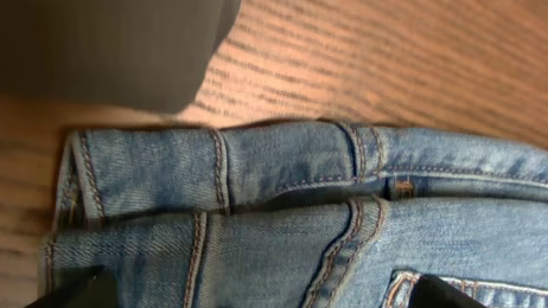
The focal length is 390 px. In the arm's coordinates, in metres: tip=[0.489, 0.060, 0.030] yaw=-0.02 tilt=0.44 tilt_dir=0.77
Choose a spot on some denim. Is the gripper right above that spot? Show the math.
Denim: pixel (268, 230)
Going straight down, the gripper lands at: (238, 251)
Offset right in the picture ≈ 0.010 m
Offset up in the picture ≈ 0.005 m
Picture right, in the arm's axes = (cos(yaw), sin(yaw)) = (cos(-0.02), sin(-0.02)) = (1.000, -0.020)
Picture up, in the arm's axes = (-sin(yaw), cos(yaw)) = (0.020, 1.000)
Move = offset right × picture right + offset up × picture up = 0.010 × (1.000, -0.020) + 0.005 × (0.020, 1.000) = (0.010, 0.005) m
New position = tip + move = (0.489, 0.060) + (0.010, 0.005) = (0.499, 0.065) m
Length of the move = √(0.010² + 0.005²) = 0.011 m
Lined up (within 0.02 m)? 0.011 < 0.02, so yes
